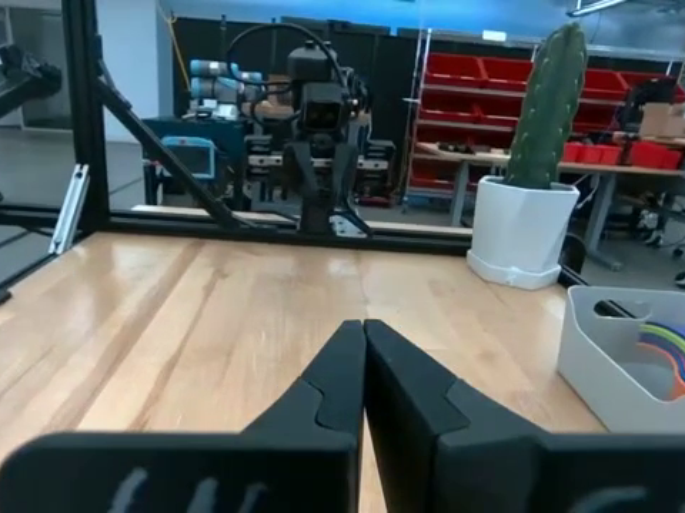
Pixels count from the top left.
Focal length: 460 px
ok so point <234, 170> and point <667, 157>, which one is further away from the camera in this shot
I think point <667, 157>.

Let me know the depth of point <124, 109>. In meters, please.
It's 0.66 m away.

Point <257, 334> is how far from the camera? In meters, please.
It's 0.46 m away.

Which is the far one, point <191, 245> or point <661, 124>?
I'd go with point <661, 124>.

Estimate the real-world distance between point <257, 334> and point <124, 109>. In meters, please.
Roughly 0.43 m in a straight line.

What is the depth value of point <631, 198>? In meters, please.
About 3.66 m from the camera.

